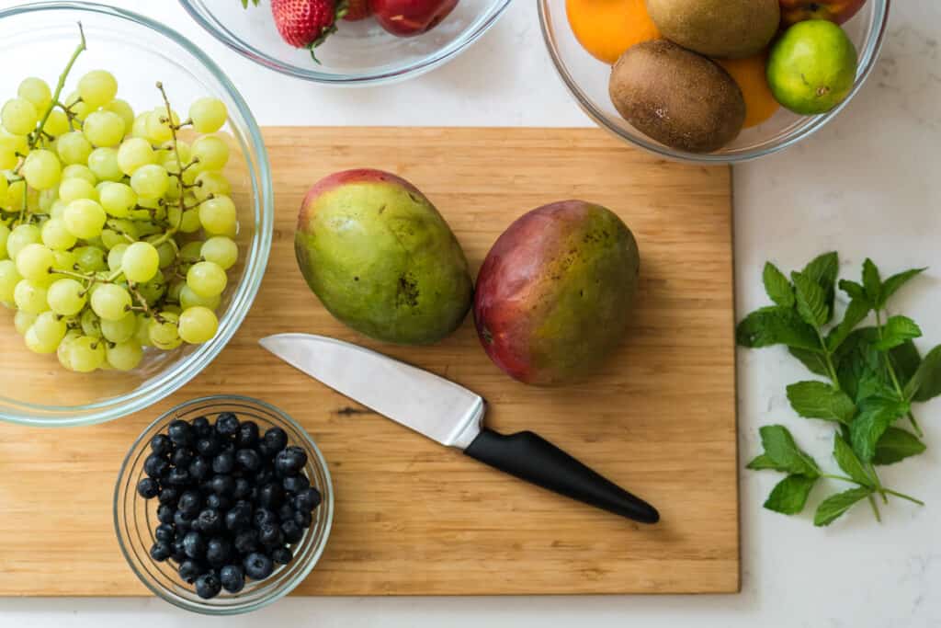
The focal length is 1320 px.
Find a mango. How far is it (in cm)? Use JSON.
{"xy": [556, 292], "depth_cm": 67.5}
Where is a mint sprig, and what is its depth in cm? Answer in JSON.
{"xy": [849, 382], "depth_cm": 75.7}
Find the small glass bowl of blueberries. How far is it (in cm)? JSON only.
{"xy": [223, 505], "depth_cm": 69.0}
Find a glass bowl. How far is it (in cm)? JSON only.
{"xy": [146, 519], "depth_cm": 73.5}
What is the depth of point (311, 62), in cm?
72.9
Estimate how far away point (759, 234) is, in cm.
77.1
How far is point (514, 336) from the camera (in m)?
0.69
